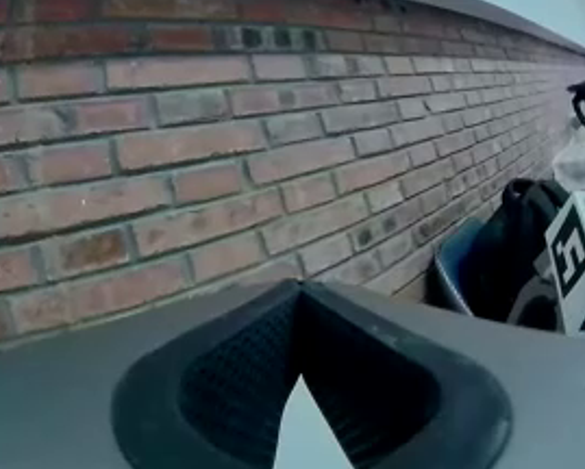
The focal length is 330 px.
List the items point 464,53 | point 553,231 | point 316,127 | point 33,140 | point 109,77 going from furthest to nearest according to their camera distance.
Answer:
point 464,53 → point 316,127 → point 109,77 → point 33,140 → point 553,231

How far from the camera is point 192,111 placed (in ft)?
1.507

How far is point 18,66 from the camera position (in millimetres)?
319

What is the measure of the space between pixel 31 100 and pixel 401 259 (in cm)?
73.1

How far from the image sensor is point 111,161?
407 millimetres

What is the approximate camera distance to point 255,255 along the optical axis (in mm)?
535

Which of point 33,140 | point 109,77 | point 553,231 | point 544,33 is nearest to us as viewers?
point 553,231

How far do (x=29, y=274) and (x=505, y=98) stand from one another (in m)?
1.507

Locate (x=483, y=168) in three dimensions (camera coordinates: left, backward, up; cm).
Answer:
(-61.3, -95.8, 18.2)

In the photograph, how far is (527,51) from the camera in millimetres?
1344

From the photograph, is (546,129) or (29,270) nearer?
(29,270)

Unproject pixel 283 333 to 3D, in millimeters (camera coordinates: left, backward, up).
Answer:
(3, -109, -32)

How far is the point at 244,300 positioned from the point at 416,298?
0.734 metres

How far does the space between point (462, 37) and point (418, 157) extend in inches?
22.78

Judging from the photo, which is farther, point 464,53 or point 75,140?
point 464,53

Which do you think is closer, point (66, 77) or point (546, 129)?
point (66, 77)

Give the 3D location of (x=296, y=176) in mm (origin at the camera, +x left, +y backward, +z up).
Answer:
(-8, -568, 99)

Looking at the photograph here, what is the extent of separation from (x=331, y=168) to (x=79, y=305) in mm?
464

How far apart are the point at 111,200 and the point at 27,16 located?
0.955 ft

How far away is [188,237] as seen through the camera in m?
0.474

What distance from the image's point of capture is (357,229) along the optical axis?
2.136 feet

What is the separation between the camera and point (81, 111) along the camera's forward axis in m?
0.375

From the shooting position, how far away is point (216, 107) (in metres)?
0.479
